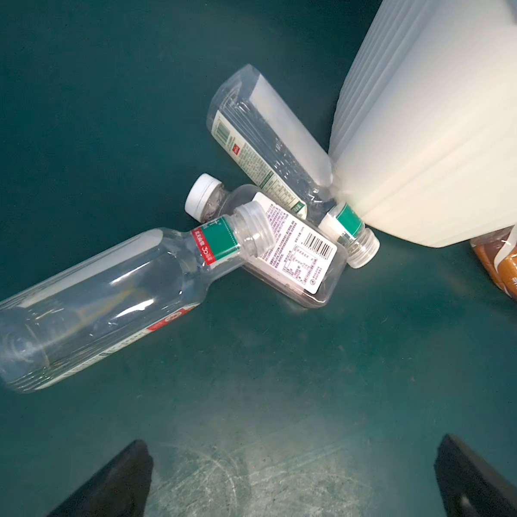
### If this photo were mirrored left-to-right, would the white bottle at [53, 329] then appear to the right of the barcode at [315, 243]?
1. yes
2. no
1.

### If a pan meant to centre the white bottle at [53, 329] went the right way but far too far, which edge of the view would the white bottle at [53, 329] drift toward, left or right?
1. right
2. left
1.

